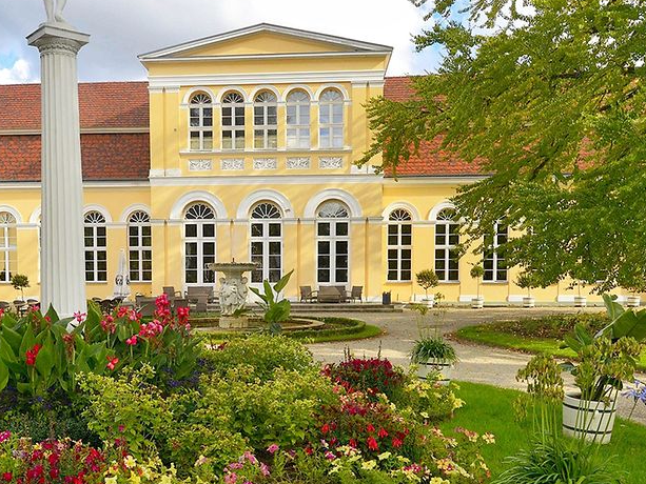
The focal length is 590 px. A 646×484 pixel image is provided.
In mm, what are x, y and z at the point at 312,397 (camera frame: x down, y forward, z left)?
(1454, 5669, 93)

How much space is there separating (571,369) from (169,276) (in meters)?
18.7

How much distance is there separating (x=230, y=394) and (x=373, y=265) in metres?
16.1

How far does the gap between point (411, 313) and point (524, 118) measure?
25.2ft

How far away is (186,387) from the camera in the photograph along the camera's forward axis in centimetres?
589

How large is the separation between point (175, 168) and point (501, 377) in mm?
15524

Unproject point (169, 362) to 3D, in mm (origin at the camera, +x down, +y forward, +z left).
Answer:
(1233, 6248, 1577)

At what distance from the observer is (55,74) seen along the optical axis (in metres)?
8.58

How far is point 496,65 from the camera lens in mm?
12732

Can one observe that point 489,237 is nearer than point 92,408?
No

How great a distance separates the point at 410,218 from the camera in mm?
21872

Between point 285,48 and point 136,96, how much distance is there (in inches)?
334

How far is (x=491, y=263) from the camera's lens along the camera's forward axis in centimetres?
2194

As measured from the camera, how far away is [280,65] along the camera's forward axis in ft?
68.7

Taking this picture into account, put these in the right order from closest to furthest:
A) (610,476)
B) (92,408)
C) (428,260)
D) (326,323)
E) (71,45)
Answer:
(610,476) < (92,408) < (71,45) < (326,323) < (428,260)

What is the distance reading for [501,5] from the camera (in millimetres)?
14374

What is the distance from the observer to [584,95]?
12.6 m

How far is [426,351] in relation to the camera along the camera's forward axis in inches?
308

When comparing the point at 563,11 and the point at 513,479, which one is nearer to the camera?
the point at 513,479

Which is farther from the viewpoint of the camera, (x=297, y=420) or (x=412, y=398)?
(x=412, y=398)

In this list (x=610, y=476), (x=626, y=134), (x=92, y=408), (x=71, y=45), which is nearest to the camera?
(x=610, y=476)

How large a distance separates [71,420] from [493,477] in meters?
3.65

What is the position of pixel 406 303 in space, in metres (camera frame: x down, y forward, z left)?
(2.15, 20.98, -2.95)
